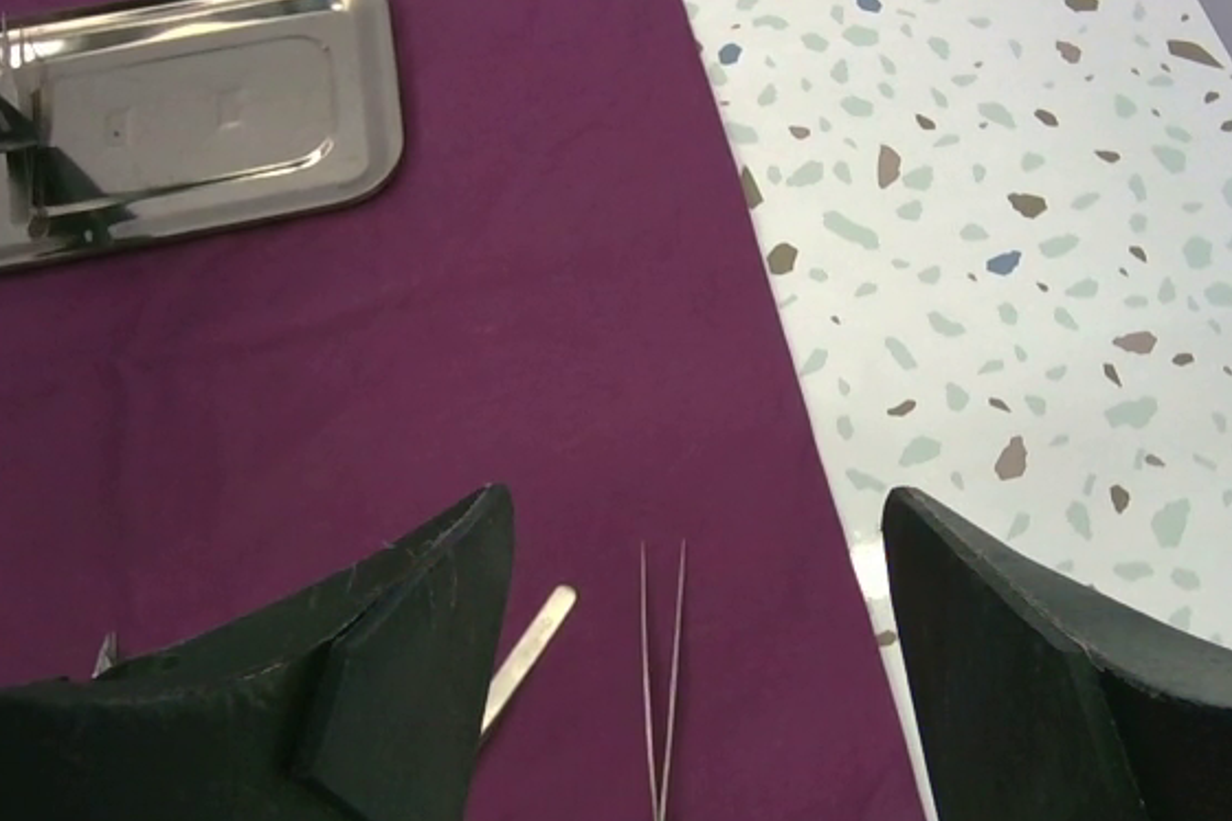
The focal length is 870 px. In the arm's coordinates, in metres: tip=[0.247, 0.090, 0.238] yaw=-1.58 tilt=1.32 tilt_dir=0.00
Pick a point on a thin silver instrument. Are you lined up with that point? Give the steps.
Thin silver instrument: at (655, 786)
Spot straight below the gripper: (721, 683)
Gap right in the picture ≈ -0.026 m
Gap up in the picture ≈ -0.039 m
Picture right, in the arm's axes = (cos(yaw), sin(yaw)) = (cos(-1.58), sin(-1.58)) = (-0.009, -1.000)
Picture up, in the arm's axes = (-sin(yaw), cos(yaw)) = (1.000, -0.009)
Move = gap right × picture right + gap up × picture up = -0.026 × (-0.009, -1.000) + (-0.039) × (1.000, -0.009) = (-0.039, 0.026) m
New position = tip + move = (0.247, 0.090) + (-0.039, 0.026) = (0.208, 0.116) m
Length of the move = √((-0.039)² + 0.026²) = 0.047 m
Lined up (within 0.02 m)? 0.047 ≥ 0.02, so no
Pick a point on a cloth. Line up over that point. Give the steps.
Cloth: at (227, 413)
Spot straight below the gripper: (721, 683)
Gap right in the picture ≈ -0.226 m
Gap up in the picture ≈ 0.118 m
Picture right, in the arm's axes = (cos(yaw), sin(yaw)) = (cos(-1.58), sin(-1.58)) = (-0.009, -1.000)
Picture up, in the arm's axes = (-sin(yaw), cos(yaw)) = (1.000, -0.009)
Move = gap right × picture right + gap up × picture up = -0.226 × (-0.009, -1.000) + 0.118 × (1.000, -0.009) = (0.120, 0.225) m
New position = tip + move = (0.247, 0.090) + (0.120, 0.225) = (0.367, 0.315) m
Length of the move = √(0.120² + 0.225²) = 0.255 m
Already lined up (within 0.02 m)? 0.255 ≥ 0.02, so no
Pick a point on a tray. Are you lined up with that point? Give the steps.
Tray: at (192, 113)
Spot straight below the gripper: (721, 683)
Gap right in the picture ≈ -0.281 m
Gap up in the picture ≈ 0.291 m
Picture right, in the arm's axes = (cos(yaw), sin(yaw)) = (cos(-1.58), sin(-1.58)) = (-0.009, -1.000)
Picture up, in the arm's axes = (-sin(yaw), cos(yaw)) = (1.000, -0.009)
Move = gap right × picture right + gap up × picture up = -0.281 × (-0.009, -1.000) + 0.291 × (1.000, -0.009) = (0.294, 0.278) m
New position = tip + move = (0.247, 0.090) + (0.294, 0.278) = (0.541, 0.368) m
Length of the move = √(0.294² + 0.278²) = 0.405 m
Lined up (within 0.02 m)? 0.405 ≥ 0.02, so no
